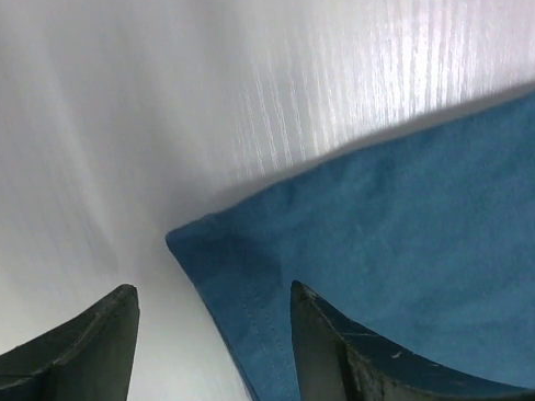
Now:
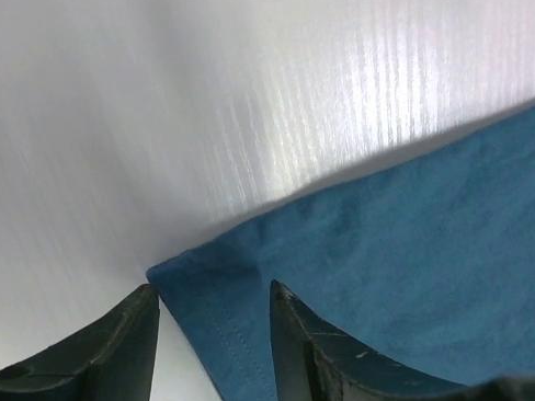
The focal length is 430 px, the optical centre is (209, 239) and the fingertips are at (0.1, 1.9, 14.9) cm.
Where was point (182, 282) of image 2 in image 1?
[202, 248]
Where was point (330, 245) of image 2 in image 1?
[361, 211]
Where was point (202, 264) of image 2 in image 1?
[224, 230]
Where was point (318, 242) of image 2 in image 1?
[348, 207]
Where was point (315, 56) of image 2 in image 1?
out of view
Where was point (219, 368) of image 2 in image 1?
[234, 329]
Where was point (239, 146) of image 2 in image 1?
[273, 96]
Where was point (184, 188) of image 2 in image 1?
[211, 143]
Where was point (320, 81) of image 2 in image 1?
[368, 26]
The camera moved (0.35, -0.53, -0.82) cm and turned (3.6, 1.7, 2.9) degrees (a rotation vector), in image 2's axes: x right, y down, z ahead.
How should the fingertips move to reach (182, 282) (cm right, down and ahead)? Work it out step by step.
In image 1: (202, 248)
Lens distortion: small
With the camera's turn undone = (202, 248) rotated by (-3.6, -1.7, -2.9) degrees = (190, 276)
Disparity in x = 190 - 182 = 8 px, too small to triangulate
Estimated depth ~ 15.8 cm
Right of the camera = (x - centre x) * depth / focal length = (182 - 209) * 15.8 / 430 = -1.0 cm
Down from the camera = (y - centre y) * depth / focal length = (282 - 239) * 15.8 / 430 = 1.6 cm
From the fingertips = (right, down, depth) - fingertips = (-1.0, 1.6, 15.8) - (0.1, 1.9, 14.9) = (-1.1, -0.3, 0.9) cm
Between the fingers? maybe
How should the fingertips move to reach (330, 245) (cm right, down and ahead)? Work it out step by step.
In image 1: (361, 211)
Lens distortion: small
With the camera's turn undone = (361, 211) rotated by (-3.6, -1.7, -2.9) degrees = (346, 231)
Disparity in x = 346 - 330 = 16 px
Pixels from centre = 346 - 209 = 137 px
Depth = (focal length * move right - pixels from centre * move ahead) / disparity = (430 * 0.35 - 137 * (-0.82)) / 16 = (150.5 - (-112.34)) / 16 = 262.84 / 16 = 16.4 cm
Right of the camera = (x - centre x) * depth / focal length = (330 - 209) * 16.4 / 430 = 4.6 cm
Down from the camera = (y - centre y) * depth / focal length = (245 - 239) * 16.4 / 430 = 0.2 cm
From the fingertips = (right, down, depth) - fingertips = (4.6, 0.2, 16.4) - (0.1, 1.9, 14.9) = (4.5, -1.7, 1.5) cm
Between the fingers? no
